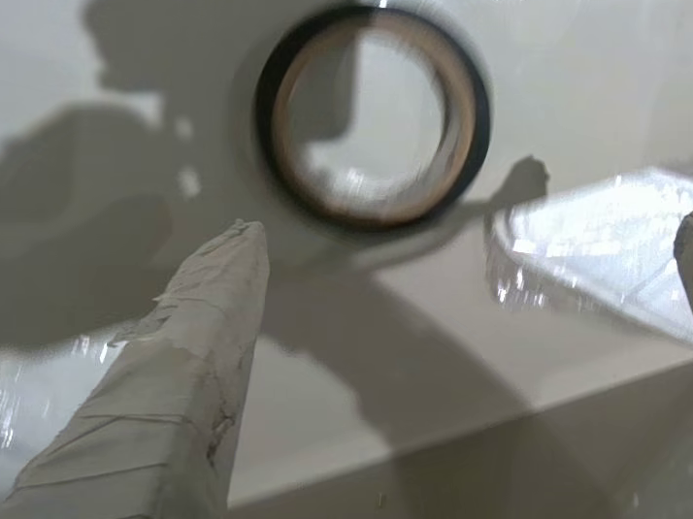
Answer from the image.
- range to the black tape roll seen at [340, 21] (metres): 0.33
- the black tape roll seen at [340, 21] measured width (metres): 0.13
